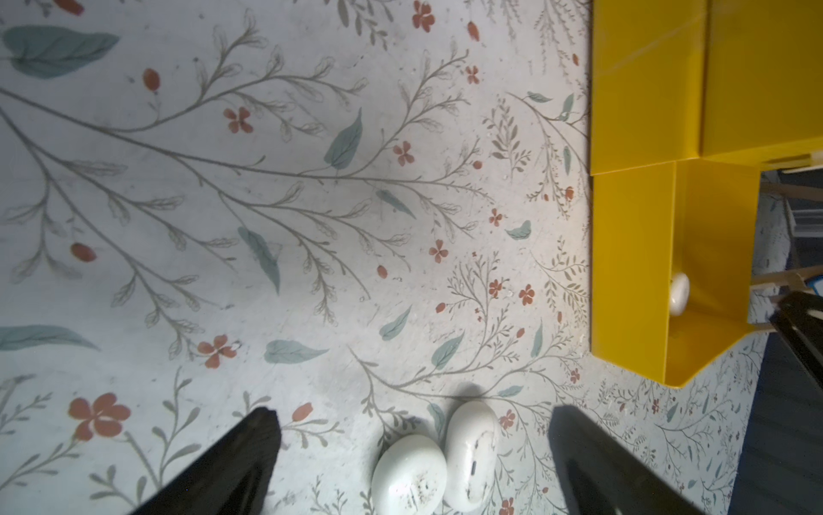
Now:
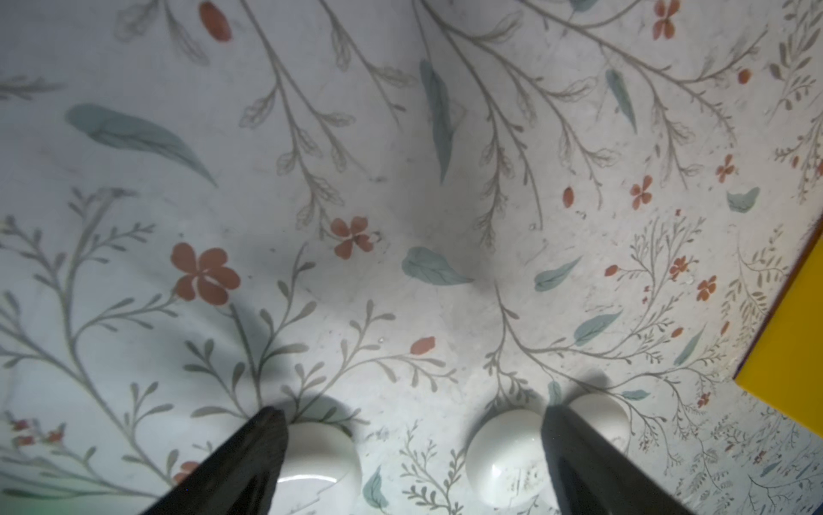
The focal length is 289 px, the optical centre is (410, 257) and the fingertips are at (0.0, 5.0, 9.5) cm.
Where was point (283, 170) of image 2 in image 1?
[151, 323]
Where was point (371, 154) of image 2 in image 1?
[217, 293]
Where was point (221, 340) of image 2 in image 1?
[122, 463]
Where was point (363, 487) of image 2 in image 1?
out of view
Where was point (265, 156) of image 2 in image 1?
[135, 319]
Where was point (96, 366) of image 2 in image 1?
out of view
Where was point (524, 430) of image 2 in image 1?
[408, 451]
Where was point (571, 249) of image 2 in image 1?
[401, 304]
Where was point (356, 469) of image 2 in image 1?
out of view
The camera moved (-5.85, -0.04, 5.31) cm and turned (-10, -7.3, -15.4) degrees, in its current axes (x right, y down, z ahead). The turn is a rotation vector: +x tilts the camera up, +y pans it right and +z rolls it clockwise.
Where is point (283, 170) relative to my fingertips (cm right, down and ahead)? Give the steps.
In image 1: (151, 323)
Lens distortion: small
Corrected for the turn = (151, 323) rotated by (10, 7.3, 15.4) degrees = (211, 209)
Disparity in x = 211 - 283 = -72 px
Pixels from centre = 211 - 410 = -199 px
Depth = (focal length * move right - pixels from centre * move ahead) / disparity = (289 * (-5.85) - (-199) * 5.31) / (-72) = (-1690.65 - (-1056.69)) / (-72) = -633.96 / (-72) = 8.8 cm
Right of the camera = (x - centre x) * depth / focal length = (283 - 410) * 8.8 / 289 = -3.9 cm
Down from the camera = (y - centre y) * depth / focal length = (170 - 257) * 8.8 / 289 = -2.6 cm
From the fingertips = (right, down, depth) - fingertips = (-3.9, -2.6, 8.8) - (0.0, 5.0, 9.5) = (-3.9, -7.6, -0.7) cm
Between the fingers? no
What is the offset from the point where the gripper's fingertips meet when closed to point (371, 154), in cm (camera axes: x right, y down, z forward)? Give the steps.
In image 1: (217, 293)
Lens distortion: small
Corrected for the turn = (217, 293) rotated by (10, 7.3, 15.4) degrees = (269, 198)
Disparity in x = 269 - 371 = -102 px
Pixels from centre = 269 - 410 = -141 px
Depth = (focal length * move right - pixels from centre * move ahead) / disparity = (289 * (-5.85) - (-141) * 5.31) / (-102) = (-1690.65 - (-748.71)) / (-102) = -941.94 / (-102) = 9.2 cm
Right of the camera: about -1.3 cm
Down from the camera: about -3.1 cm
From the fingertips = (right, down, depth) - fingertips = (-1.3, -3.1, 9.2) - (0.0, 5.0, 9.5) = (-1.3, -8.1, -0.3) cm
Between the fingers? no
